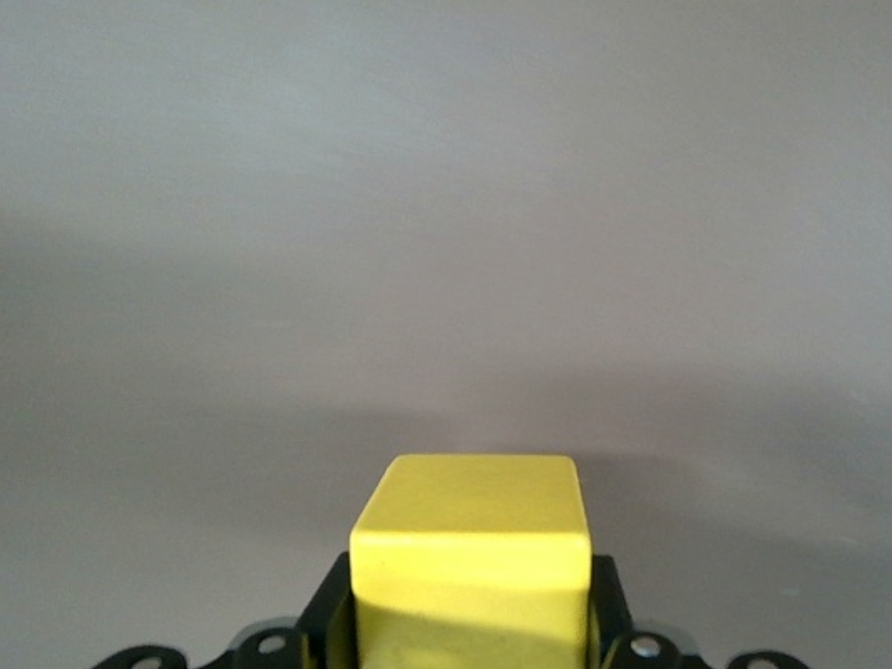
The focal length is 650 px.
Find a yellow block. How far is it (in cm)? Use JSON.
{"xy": [472, 552], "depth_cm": 13.2}
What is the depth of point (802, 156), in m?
0.228
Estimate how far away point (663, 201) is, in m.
0.234
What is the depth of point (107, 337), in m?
0.258
